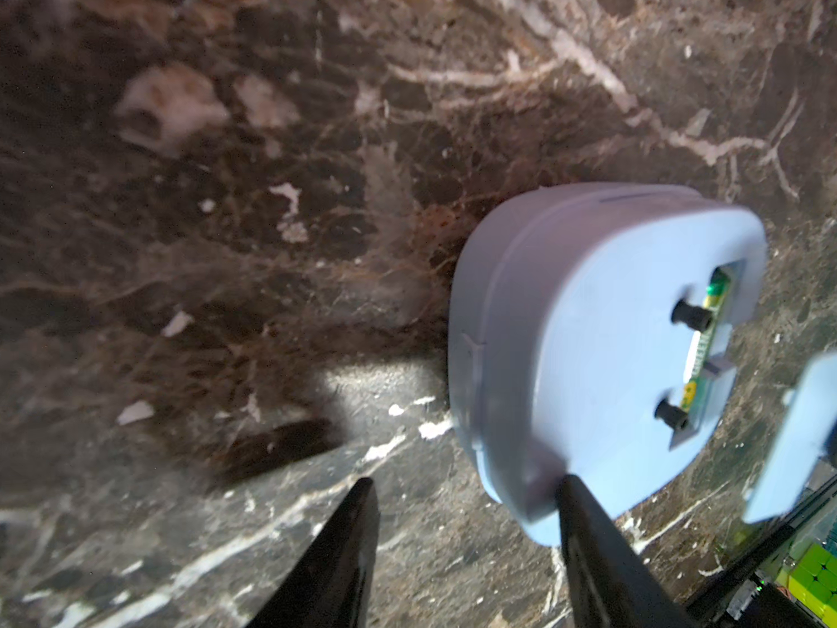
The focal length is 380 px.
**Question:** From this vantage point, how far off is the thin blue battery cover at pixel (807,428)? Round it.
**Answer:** 10 centimetres.

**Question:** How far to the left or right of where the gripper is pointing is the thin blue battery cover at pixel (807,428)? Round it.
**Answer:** Right by 9 centimetres.

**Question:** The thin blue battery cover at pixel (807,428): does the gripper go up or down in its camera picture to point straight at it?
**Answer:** Up.

